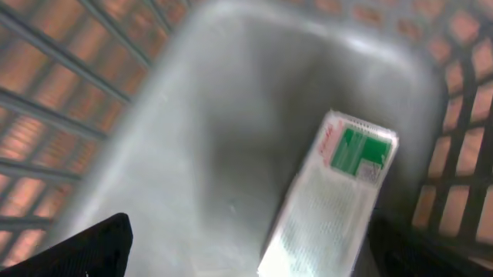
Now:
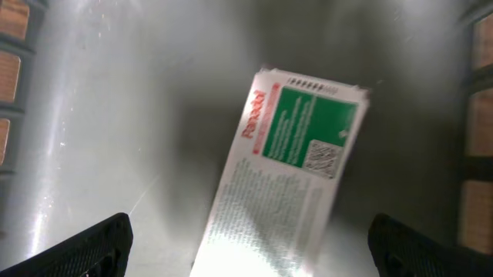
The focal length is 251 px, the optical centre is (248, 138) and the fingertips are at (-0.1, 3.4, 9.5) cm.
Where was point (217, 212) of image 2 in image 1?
[296, 202]
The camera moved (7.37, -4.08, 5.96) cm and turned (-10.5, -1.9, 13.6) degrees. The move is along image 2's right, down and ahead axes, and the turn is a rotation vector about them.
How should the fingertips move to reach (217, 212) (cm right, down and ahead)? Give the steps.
Match in image 1: (296, 202)
Lens distortion: small
With the camera's turn undone = (296, 202) rotated by (10.5, 1.9, -13.6) degrees = (311, 142)
Disparity in x = 311 - 217 = 94 px
Pixels from centre = 311 - 248 = 63 px
Depth = (focal length * move right - pixels from centre * move ahead) / disparity = (251 * 7.37 - 63 * 5.96) / 94 = (1849.87 - 375.48) / 94 = 1474.39 / 94 = 15.7 cm
Right of the camera = (x - centre x) * depth / focal length = (217 - 248) * 15.7 / 251 = -1.9 cm
Down from the camera = (y - centre y) * depth / focal length = (212 - 138) * 15.7 / 251 = 4.6 cm
From the fingertips = (right, down, depth) - fingertips = (-1.9, 4.6, 15.7) - (-0.1, 3.4, 9.5) = (-1.8, 1.2, 6.2) cm
Would closing now pinch that exact spot? no
